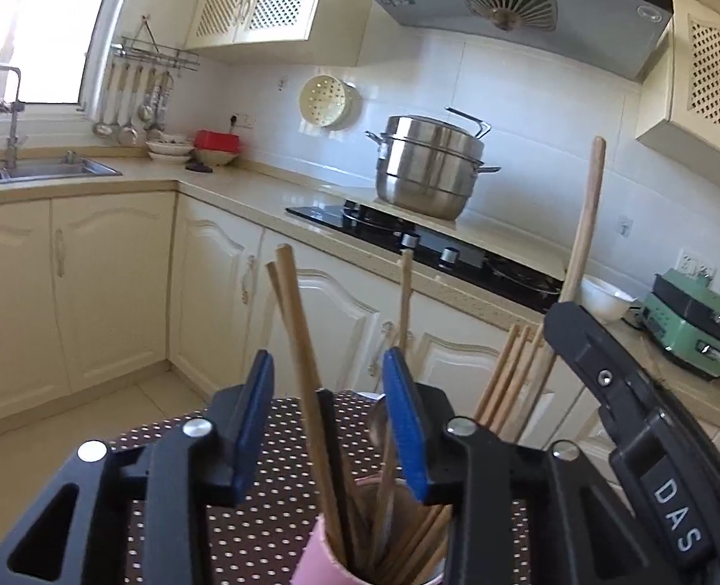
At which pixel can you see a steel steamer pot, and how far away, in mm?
(431, 169), 858 mm

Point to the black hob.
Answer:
(422, 244)

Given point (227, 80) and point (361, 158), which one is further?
point (227, 80)

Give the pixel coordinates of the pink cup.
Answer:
(358, 576)

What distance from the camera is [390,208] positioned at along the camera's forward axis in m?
0.880

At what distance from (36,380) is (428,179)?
1.349 metres

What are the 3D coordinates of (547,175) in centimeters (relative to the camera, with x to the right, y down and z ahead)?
(65.2, -38.5, 106.0)

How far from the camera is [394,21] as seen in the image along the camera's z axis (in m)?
1.129

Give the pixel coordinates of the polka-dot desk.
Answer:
(259, 538)

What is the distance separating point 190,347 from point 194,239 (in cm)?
41.9

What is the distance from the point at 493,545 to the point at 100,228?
3.722 ft

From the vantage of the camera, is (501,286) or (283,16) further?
(283,16)

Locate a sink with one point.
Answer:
(3,172)

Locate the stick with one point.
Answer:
(582, 224)

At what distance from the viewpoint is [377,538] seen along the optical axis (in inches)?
6.98

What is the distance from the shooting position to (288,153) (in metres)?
1.489

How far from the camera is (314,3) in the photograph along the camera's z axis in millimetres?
930

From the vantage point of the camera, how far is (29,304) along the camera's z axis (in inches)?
27.14

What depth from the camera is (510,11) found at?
2.458 feet

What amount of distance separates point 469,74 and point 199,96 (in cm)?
129.0

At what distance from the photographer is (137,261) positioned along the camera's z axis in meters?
1.004

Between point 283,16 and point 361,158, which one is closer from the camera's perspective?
point 283,16

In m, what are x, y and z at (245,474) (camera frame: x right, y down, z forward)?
(-0.026, 0.043, 0.074)
